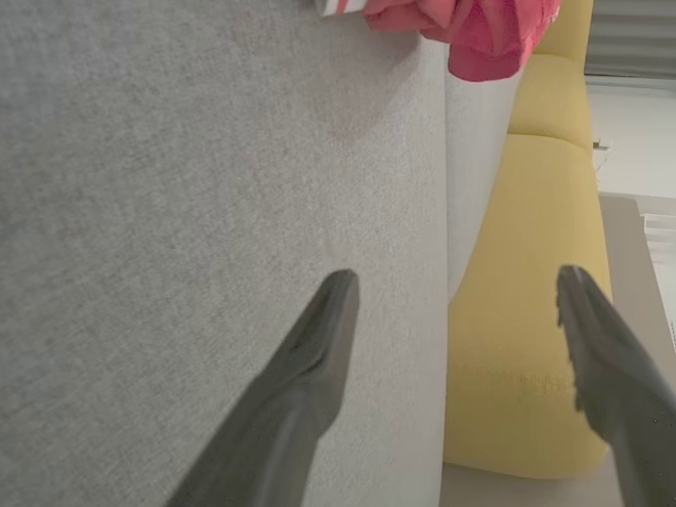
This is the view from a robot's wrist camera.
[INFO] deeper object, the spot at <546, 110> vs the spot at <309, 228>: The spot at <546, 110>
[INFO] which nearer the spot at <672, 322> or the spot at <664, 119>: The spot at <672, 322>
[INFO] measured depth of the spot at <324, 215>: 227 mm
